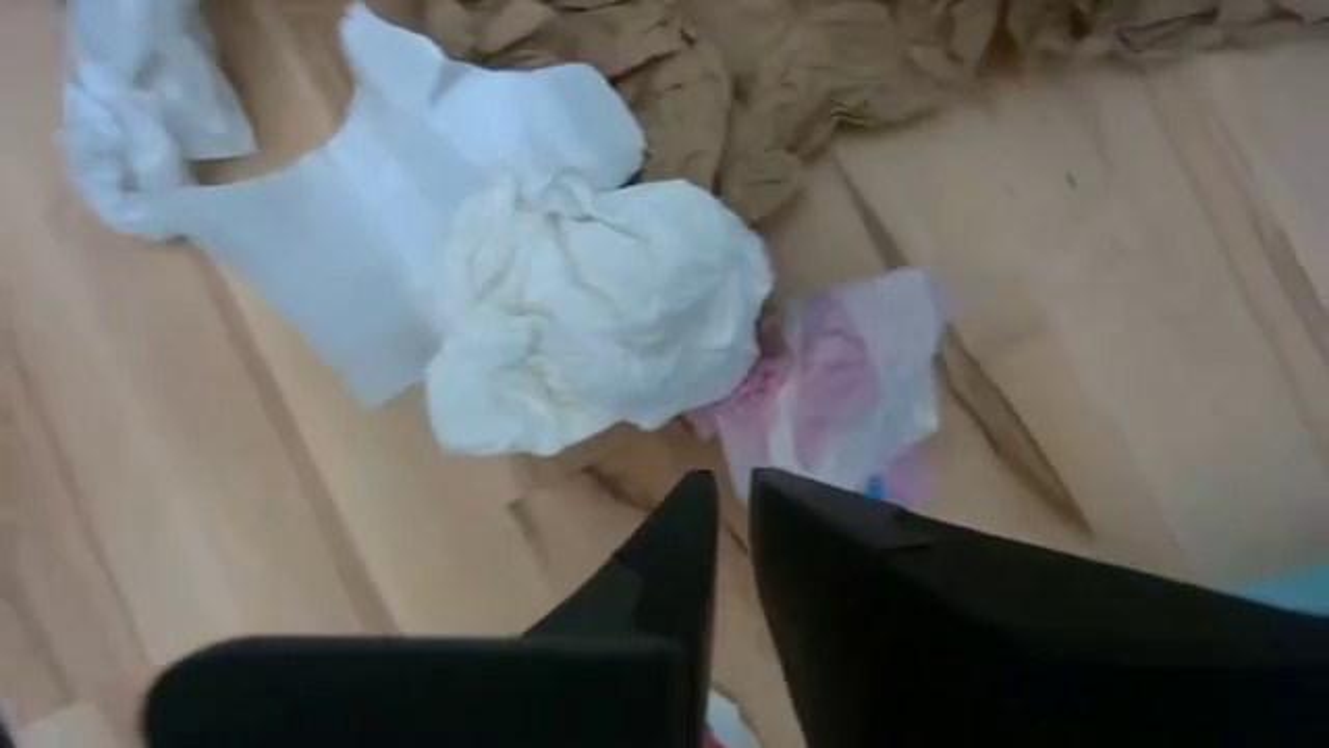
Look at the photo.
Query: The white tissue wad — how wide is it in reality?
Result: 2.3 in
Query: What's the depth to the pink wrapper?
Result: 5.5 in
Query: what depth is the white tissue wad at
Result: 4.8 in
